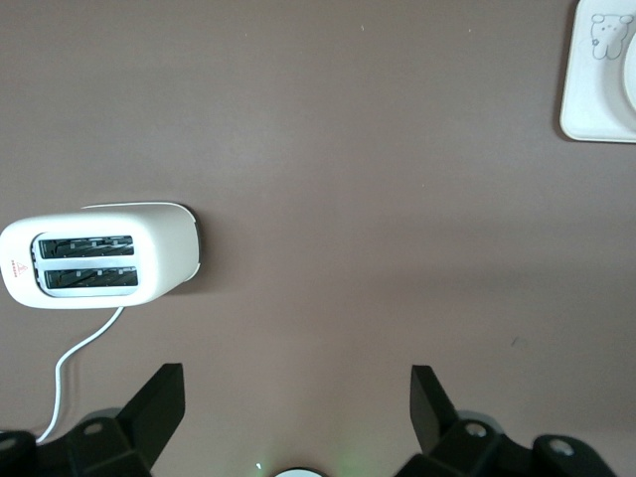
> I need to know which of the spot at pixel (204, 345) and the spot at pixel (421, 393) is farther from the camera.
the spot at pixel (204, 345)
> How far from the camera would you say the tray at (599, 74) is in cm?
approximately 58.7 cm
> From the tray at (599, 74), how far is the spot at pixel (552, 382) in cm?
approximately 51.3 cm
> How far would I have to move to get from the spot at pixel (109, 100) to the spot at pixel (467, 323) in a straight line in cm?
approximately 70.5 cm
> the camera and the spot at pixel (109, 100) less than 130 cm apart?
yes
> 100 cm: is the spot at pixel (552, 382) farther than that from the camera?
no
> Say how far the spot at pixel (370, 36) is from the spot at pixel (202, 232). In cm, please.
approximately 41.5 cm
